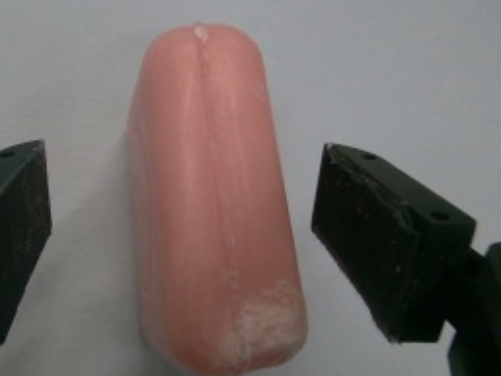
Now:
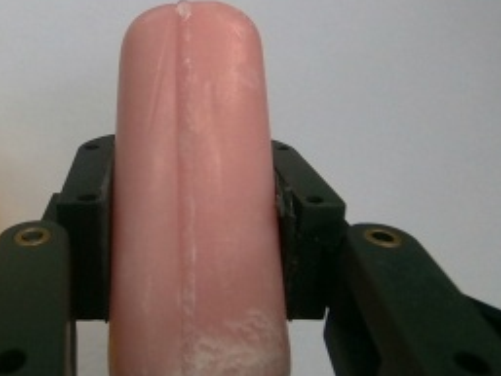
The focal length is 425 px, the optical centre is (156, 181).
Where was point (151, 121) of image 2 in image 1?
moved
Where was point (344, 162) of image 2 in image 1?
[103, 65]
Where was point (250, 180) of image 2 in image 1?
moved
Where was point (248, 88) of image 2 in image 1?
moved
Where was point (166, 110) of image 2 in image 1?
moved
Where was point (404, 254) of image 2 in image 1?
on the gripper
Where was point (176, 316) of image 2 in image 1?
moved
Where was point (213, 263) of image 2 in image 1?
moved
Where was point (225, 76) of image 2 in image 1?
moved
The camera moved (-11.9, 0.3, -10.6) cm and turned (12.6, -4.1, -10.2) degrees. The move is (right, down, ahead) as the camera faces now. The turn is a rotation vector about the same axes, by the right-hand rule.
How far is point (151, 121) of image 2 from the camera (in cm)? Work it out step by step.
In image 1: it moved, so can't triangulate
Estimated depth ≈ 8.6 cm
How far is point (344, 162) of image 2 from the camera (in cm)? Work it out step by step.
In image 1: (103, 65)
Lens distortion: small
With the camera's turn undone = (103, 65) rotated by (-12.6, 4.1, 10.2) degrees = (147, 157)
Parallax in x = 147 − 344 = -197 px
Pixels from centre = 147 − 156 = -9 px
Depth = (focal length × move right − pixels from centre × move ahead) / parallax = (425 × (-11.9) − (-9) × (-10.6)) / (-197) = (-5057.5 − 95.4) / (-197) = -5152.9 / (-197) = 26.2 cm
